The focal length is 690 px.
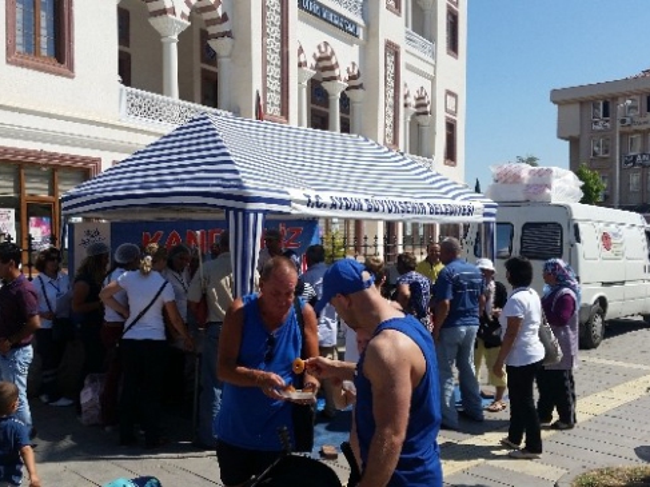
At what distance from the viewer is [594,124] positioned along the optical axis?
190ft

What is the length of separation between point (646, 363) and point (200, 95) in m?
12.7

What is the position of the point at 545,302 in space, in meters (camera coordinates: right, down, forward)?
(2.03, 0.54, 6.52)

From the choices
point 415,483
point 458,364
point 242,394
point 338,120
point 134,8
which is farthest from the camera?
point 338,120

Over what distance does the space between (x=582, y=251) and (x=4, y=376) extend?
858cm

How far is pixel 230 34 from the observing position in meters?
15.7

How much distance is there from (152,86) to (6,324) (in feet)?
43.3

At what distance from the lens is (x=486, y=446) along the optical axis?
20.4 feet

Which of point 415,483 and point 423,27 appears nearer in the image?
point 415,483

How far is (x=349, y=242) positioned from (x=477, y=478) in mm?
13455

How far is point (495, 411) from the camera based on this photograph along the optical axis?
291 inches

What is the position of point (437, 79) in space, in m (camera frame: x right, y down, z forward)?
(4.00, -5.88, 24.99)

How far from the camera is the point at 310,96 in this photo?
22.3 metres

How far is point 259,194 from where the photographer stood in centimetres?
582

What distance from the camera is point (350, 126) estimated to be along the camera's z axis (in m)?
21.9

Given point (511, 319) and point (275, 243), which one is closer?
point (511, 319)

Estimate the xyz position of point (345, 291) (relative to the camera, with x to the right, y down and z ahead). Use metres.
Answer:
(0.08, 0.19, 2.67)

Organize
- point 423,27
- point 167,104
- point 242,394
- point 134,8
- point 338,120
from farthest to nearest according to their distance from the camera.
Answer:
point 423,27 > point 338,120 > point 134,8 > point 167,104 > point 242,394

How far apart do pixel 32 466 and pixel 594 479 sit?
12.9ft

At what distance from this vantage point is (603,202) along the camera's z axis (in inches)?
2214

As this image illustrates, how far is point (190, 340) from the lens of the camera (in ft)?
19.6

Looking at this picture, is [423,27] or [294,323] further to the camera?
[423,27]

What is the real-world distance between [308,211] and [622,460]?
11.1 ft
